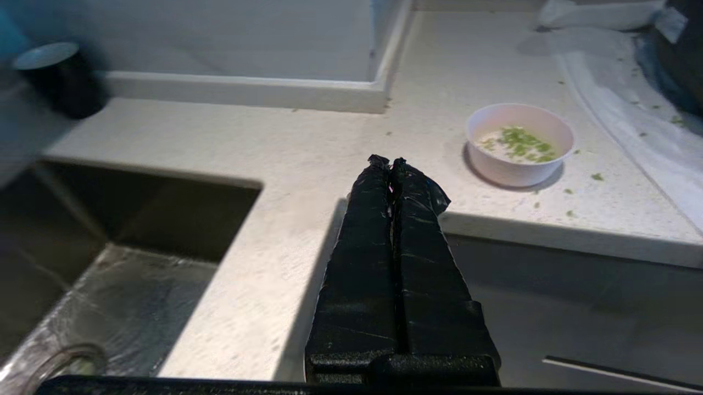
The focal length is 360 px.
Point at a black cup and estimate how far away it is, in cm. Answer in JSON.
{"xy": [61, 76], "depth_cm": 55.0}
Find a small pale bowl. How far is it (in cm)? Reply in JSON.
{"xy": [502, 170], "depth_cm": 39.9}
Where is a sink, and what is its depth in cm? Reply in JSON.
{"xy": [110, 286], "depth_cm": 62.5}
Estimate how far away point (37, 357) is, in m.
0.550
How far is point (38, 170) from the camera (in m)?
0.555
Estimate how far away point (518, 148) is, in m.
0.445
